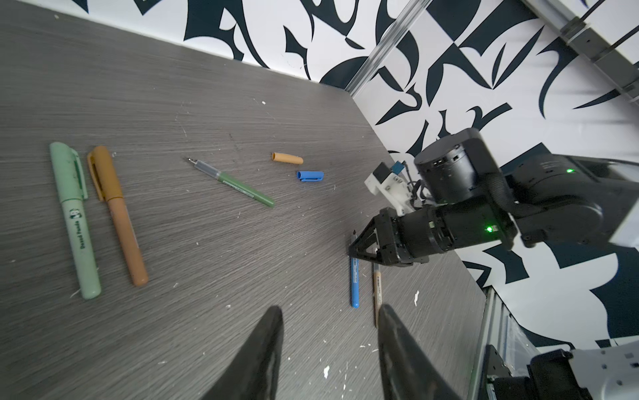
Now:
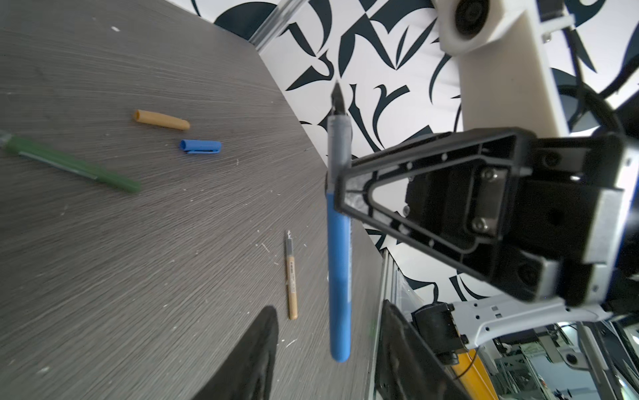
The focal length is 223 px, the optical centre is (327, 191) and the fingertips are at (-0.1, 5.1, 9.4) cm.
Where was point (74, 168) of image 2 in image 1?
[244, 190]
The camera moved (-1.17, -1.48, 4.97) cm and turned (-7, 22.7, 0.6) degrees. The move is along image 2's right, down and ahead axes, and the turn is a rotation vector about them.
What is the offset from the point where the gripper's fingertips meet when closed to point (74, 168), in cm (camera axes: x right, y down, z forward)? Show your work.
Same point in image 1: (244, 190)
Lens distortion: small
Corrected for the turn = (244, 190) rotated by (7, -22.7, -0.6) degrees = (116, 160)
Disparity in x = 116 - 74 = 42 px
Pixels from centre = 116 - 327 = -211 px
Depth = (focal length * move right - pixels from centre * move ahead) / disparity = (223 * (-1.17) - (-211) * 4.97) / 42 = (-260.91 - (-1048.67)) / 42 = 787.76 / 42 = 18.8 cm
Right of the camera ≈ -21.4 cm
Down from the camera ≈ -1.7 cm
Offset = (right, down, depth) - fingertips = (-21.4, -1.7, 18.8) - (-0.1, 5.1, 9.4) = (-21.3, -6.8, 9.4) cm
If I closed now, would that point be between the fingertips? no
